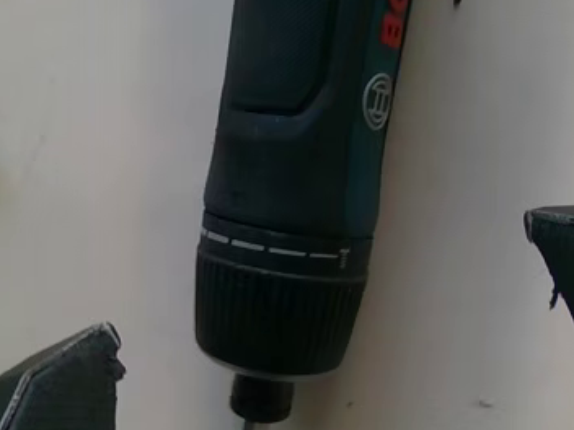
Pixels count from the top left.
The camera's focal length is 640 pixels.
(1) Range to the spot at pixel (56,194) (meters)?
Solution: 0.173 meters
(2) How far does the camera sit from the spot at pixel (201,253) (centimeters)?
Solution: 14.5 centimeters
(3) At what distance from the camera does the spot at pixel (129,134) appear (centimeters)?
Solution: 16.6 centimeters
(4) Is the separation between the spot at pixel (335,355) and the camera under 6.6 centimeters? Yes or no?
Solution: No
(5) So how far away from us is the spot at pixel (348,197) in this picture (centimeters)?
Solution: 13.7 centimeters
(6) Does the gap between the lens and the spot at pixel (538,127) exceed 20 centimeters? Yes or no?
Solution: No
